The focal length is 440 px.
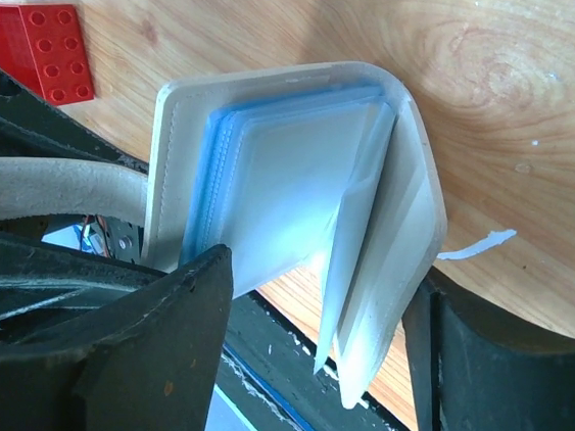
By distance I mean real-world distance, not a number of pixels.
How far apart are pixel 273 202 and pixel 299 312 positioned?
0.378ft

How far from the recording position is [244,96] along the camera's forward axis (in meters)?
0.12

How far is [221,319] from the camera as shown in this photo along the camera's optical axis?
13.4 cm

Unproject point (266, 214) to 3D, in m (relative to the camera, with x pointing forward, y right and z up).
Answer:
(0.145, -0.007, 0.000)

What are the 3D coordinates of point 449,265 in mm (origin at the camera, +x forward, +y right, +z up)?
(159, 61, -18)

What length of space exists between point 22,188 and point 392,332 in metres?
0.12

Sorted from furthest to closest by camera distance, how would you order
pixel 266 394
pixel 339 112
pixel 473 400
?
pixel 266 394 → pixel 339 112 → pixel 473 400

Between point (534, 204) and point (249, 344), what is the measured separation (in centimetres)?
21.9

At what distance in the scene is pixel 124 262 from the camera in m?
0.14

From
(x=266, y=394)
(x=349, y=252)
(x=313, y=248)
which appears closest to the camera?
(x=349, y=252)

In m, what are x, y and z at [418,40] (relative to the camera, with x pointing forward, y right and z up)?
(0.137, 0.042, 0.057)

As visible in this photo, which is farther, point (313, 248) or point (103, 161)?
point (313, 248)

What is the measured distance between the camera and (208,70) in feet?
0.73

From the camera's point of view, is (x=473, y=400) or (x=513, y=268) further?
(x=513, y=268)

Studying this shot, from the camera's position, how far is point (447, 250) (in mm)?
158

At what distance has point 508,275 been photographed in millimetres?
143

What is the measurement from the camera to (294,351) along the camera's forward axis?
0.26m

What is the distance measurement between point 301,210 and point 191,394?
69 mm

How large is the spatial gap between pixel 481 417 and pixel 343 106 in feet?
0.30

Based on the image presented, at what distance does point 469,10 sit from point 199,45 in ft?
0.46

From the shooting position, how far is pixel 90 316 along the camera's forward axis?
0.306 ft

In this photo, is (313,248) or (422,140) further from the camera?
(313,248)

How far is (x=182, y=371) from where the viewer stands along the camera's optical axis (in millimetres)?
101
